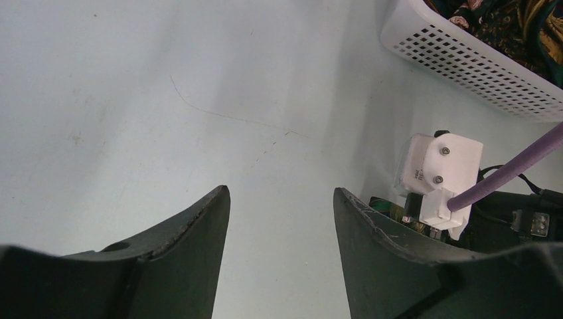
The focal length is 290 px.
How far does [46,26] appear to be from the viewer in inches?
10.67

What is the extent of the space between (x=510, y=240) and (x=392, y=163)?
0.17 meters

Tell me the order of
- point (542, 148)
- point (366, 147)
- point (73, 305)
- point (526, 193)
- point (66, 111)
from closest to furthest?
point (73, 305)
point (542, 148)
point (66, 111)
point (366, 147)
point (526, 193)

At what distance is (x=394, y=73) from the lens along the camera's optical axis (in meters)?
0.39

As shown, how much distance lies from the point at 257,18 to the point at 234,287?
30.2 centimetres

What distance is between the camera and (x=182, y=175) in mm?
284

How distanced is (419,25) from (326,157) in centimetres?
17.7

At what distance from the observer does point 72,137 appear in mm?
261

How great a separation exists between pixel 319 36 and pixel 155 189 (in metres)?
0.27

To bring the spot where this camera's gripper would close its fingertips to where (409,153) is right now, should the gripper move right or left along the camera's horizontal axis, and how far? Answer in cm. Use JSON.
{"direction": "right", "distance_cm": 8.5}

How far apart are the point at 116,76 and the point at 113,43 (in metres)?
0.04

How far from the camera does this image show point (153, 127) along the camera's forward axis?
0.28 m

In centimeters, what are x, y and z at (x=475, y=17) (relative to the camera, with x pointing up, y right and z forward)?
(19.2, 25.8, 38.1)

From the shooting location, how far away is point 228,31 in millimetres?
327

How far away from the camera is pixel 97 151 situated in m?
0.27

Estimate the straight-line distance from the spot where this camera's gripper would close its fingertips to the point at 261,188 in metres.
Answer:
0.16

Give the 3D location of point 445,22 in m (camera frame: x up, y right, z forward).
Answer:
(0.138, 0.163, 0.285)

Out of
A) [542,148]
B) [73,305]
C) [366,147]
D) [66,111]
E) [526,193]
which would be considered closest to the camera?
[73,305]

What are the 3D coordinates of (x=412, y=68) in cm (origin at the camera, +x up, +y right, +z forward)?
(13.0, 18.3, 40.3)

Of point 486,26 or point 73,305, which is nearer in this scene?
point 73,305

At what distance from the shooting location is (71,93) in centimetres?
26.7

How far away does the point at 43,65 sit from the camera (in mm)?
264

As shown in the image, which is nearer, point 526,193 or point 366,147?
point 366,147

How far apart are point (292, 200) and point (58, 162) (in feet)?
0.74

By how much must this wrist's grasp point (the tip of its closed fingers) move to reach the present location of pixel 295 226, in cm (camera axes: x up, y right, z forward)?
(-5.4, 1.5, 16.1)

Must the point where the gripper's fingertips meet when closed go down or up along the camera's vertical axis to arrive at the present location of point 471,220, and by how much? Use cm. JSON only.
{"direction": "down", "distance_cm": 3.0}
